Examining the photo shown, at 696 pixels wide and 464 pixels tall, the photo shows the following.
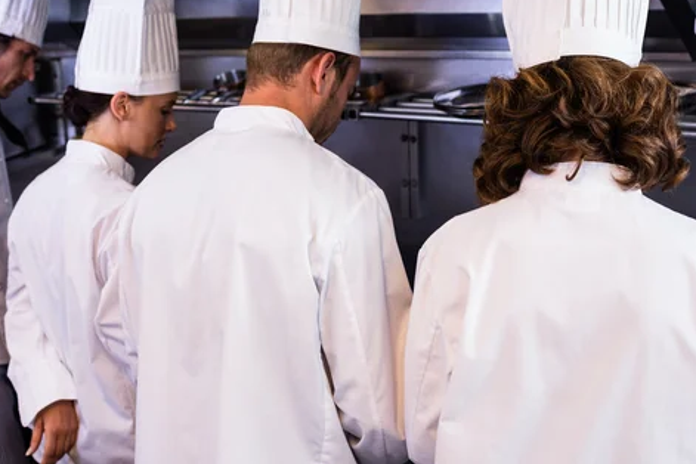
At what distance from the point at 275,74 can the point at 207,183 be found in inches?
7.9

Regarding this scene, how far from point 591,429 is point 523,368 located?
0.34ft

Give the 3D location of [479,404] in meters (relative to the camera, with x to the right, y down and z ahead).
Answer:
(0.16, 0.20, 1.00)

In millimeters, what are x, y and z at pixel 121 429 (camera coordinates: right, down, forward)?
(-392, 342, 1442)

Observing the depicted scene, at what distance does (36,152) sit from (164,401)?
5.30 feet

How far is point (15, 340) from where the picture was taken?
154 centimetres

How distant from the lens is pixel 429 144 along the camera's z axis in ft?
6.90

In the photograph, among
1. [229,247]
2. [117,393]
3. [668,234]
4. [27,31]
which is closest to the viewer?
[668,234]

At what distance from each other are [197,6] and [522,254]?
58.0 inches

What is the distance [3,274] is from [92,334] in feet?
1.94

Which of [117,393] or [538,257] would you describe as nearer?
[538,257]

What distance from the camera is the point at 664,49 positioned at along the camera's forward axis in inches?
70.5

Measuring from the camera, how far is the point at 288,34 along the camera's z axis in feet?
4.05

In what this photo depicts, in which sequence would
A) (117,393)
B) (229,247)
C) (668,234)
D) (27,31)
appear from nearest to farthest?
(668,234) → (229,247) → (117,393) → (27,31)

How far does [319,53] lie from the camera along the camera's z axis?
1241mm

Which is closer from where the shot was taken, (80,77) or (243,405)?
(243,405)

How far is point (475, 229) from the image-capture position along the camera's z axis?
3.29 ft

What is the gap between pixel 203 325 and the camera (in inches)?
46.0

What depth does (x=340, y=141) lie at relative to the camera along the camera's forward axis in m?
2.23

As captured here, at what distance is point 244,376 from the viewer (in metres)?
1.14

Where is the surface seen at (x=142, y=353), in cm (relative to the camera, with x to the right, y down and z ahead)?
(-30, 18, 122)

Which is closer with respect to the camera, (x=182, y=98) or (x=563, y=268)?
(x=563, y=268)

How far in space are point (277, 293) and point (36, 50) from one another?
112cm
